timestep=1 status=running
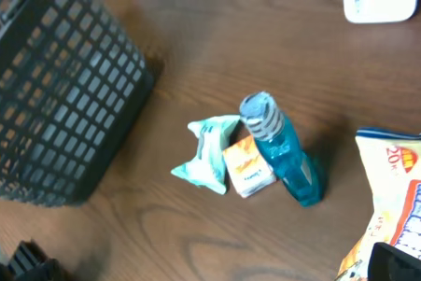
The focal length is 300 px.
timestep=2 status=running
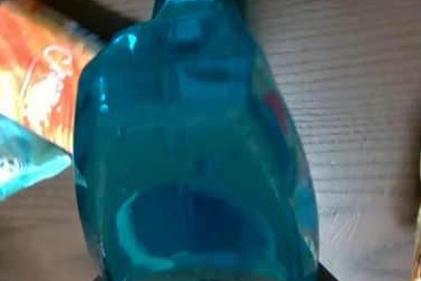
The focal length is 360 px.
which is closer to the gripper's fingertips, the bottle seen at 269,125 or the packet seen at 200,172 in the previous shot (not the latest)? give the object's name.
The bottle
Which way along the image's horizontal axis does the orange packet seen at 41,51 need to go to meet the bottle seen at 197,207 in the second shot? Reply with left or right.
Right
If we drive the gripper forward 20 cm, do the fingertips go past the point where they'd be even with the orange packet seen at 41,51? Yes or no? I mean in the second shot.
Yes
